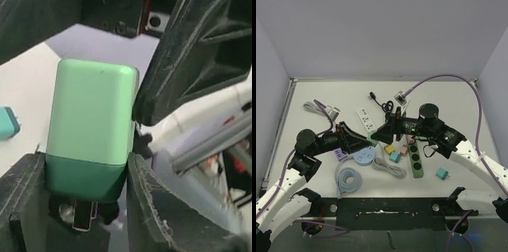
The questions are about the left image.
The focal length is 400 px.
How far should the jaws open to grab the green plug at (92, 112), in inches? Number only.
1.1
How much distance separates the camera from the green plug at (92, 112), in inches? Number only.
4.9
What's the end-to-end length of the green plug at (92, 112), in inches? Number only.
2.3
